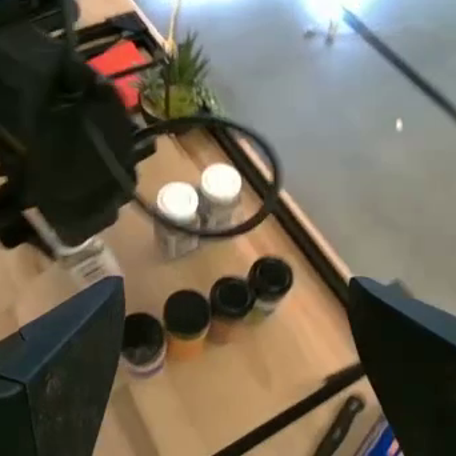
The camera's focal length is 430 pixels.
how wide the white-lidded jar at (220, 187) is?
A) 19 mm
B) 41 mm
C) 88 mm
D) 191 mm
B
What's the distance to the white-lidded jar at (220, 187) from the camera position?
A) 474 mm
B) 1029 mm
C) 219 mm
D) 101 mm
A
